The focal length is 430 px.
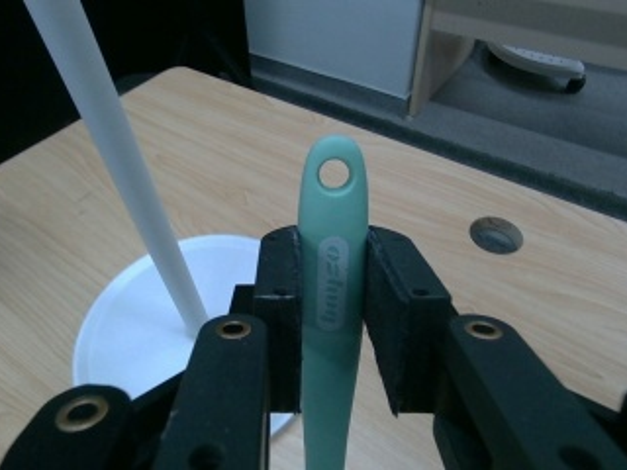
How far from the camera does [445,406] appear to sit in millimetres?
75

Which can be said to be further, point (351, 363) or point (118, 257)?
point (118, 257)

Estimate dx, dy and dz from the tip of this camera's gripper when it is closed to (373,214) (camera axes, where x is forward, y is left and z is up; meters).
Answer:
(0.334, -0.058, 0.028)

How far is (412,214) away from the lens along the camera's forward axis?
1.460ft

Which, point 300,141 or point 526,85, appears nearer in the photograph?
point 300,141

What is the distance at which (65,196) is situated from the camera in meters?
0.478

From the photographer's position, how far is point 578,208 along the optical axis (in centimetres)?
44.5

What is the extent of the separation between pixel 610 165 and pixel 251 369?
1.709 metres

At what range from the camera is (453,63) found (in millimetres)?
1782

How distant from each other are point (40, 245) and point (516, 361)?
48.2cm

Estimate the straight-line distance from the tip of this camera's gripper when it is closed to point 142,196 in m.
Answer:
0.157

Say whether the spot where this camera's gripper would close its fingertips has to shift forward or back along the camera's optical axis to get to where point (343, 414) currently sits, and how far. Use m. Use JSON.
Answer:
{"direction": "forward", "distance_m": 0.024}

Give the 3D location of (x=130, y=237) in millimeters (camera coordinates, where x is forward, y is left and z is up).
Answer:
(432, 190, -3)

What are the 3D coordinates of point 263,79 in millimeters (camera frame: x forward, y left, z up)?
(1895, 225, 697)

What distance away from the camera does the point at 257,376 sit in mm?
59

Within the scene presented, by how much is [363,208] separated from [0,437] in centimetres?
35.2

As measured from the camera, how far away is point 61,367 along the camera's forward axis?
33.9 centimetres

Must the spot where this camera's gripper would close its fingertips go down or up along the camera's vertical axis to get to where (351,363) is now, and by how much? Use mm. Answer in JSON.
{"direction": "down", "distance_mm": 31}

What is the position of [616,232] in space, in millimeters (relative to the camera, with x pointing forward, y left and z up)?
(423, -293, 3)

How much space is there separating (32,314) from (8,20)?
4.442ft

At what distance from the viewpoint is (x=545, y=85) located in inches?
70.12

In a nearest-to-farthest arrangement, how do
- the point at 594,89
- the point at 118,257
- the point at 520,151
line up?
the point at 118,257, the point at 520,151, the point at 594,89

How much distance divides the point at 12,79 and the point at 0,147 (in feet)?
0.775

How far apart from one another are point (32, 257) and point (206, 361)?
448 mm

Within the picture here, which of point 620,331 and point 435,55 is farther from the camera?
point 435,55

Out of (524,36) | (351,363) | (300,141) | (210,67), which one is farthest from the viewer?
(210,67)

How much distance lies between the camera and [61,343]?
35.4 centimetres
